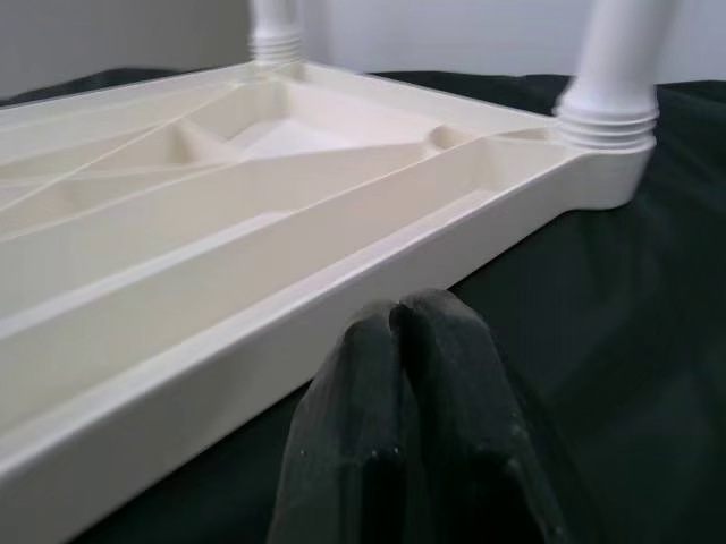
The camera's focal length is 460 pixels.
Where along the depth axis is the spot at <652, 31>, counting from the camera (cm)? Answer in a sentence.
The camera sees the spot at <652, 31> at a depth of 19.0 centimeters.
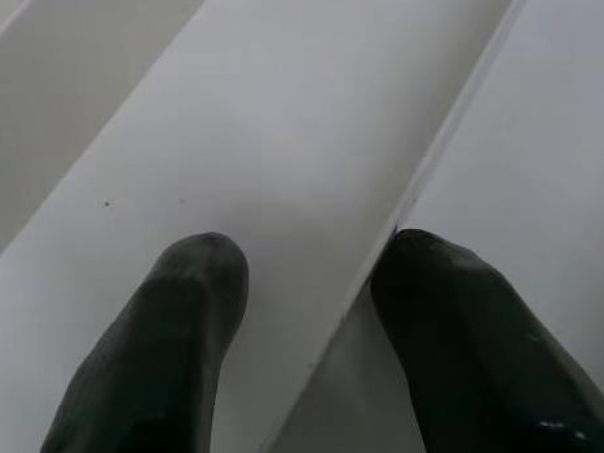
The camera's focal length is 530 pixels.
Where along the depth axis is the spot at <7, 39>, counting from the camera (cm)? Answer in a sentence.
The camera sees the spot at <7, 39> at a depth of 11.0 centimeters.
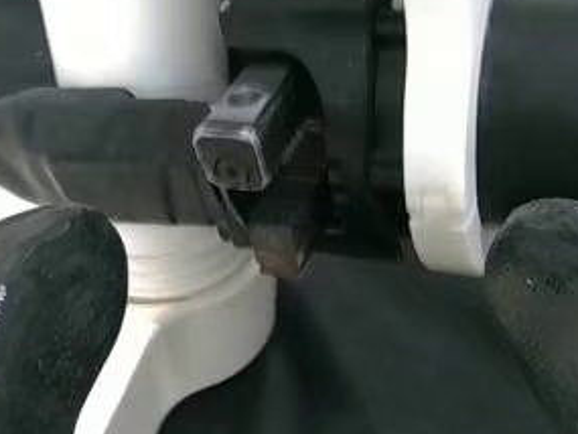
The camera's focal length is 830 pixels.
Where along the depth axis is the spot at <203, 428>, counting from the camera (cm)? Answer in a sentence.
The camera sees the spot at <203, 428> at a depth of 20.4 centimeters.
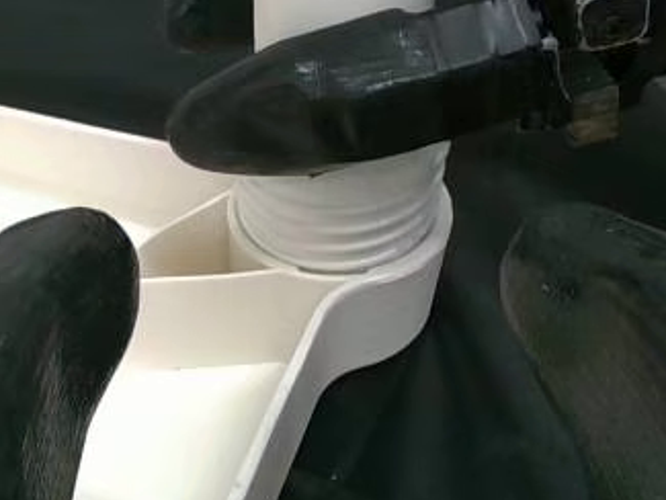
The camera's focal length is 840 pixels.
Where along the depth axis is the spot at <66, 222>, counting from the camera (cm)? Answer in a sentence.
The camera sees the spot at <66, 222> at a depth of 9.2 centimeters.
